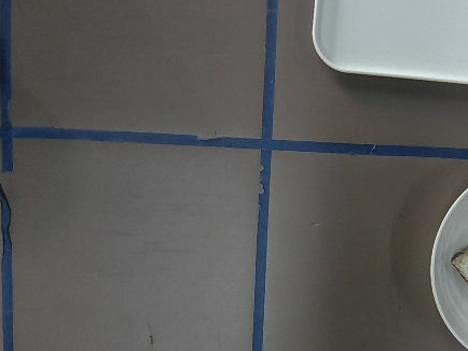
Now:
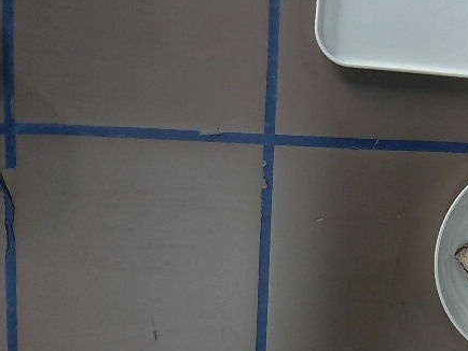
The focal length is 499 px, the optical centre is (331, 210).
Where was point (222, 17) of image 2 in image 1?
[220, 22]
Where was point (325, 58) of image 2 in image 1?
[322, 64]
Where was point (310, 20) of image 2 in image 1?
[307, 26]
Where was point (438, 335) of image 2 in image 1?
[434, 340]
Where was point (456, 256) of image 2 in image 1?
[453, 262]
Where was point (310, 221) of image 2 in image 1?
[306, 226]
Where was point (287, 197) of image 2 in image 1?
[284, 202]
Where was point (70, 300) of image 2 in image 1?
[67, 304]
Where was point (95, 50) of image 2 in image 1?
[92, 54]
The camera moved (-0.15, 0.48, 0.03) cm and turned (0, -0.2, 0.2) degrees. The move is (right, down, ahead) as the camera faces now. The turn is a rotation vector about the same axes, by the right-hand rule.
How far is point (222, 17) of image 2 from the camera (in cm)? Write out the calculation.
In image 1: (220, 22)
Lens distortion: small
With the camera's turn undone = (220, 22) rotated by (0, 0.2, -0.2) degrees = (221, 23)
Parallax in y = 23 - 17 = 6 px, too small to triangulate
Depth ~ 46.0 cm
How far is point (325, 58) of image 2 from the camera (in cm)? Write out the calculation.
In image 1: (322, 64)
Lens distortion: small
With the camera's turn undone = (322, 64) rotated by (0, 0.2, -0.2) degrees = (323, 64)
Parallax in y = 64 - 58 = 6 px, too small to triangulate
Depth ~ 46.5 cm
